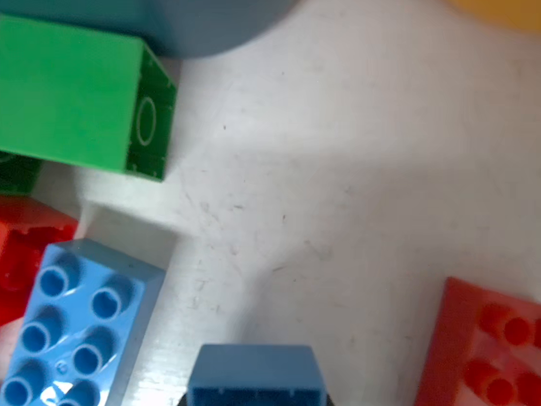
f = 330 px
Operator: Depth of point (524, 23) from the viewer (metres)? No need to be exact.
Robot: 0.10m
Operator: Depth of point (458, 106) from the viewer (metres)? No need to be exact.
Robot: 0.11m
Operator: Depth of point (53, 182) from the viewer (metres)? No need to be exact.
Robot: 0.11m
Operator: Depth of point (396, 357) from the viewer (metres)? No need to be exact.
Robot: 0.11m
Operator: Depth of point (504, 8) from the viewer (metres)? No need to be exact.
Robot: 0.10m
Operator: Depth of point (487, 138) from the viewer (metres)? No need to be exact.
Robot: 0.11m
